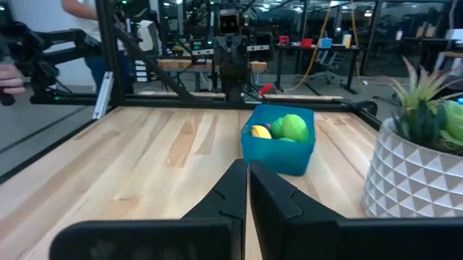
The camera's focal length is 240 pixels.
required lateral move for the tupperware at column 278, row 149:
right
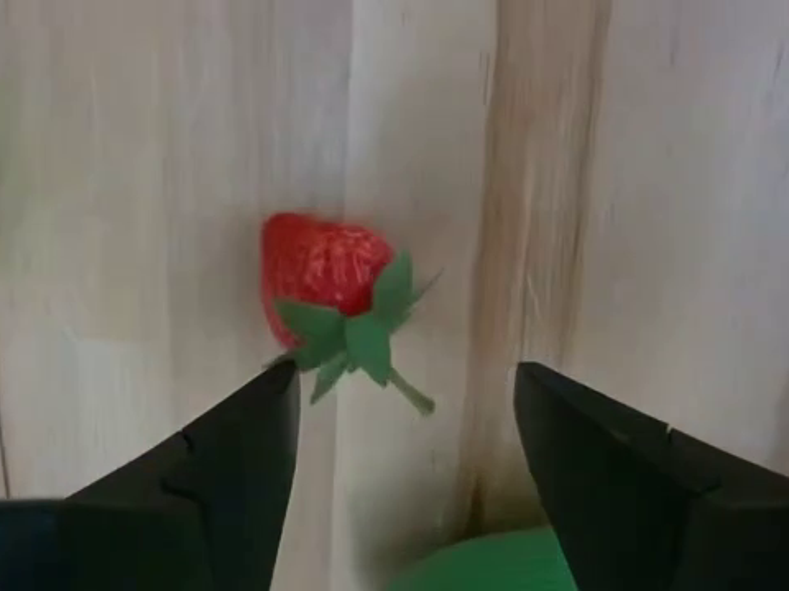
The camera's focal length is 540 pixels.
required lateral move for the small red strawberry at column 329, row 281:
left
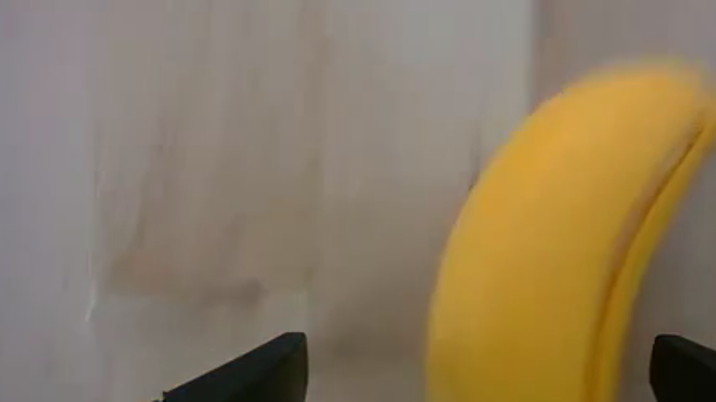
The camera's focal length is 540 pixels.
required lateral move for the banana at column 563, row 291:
right
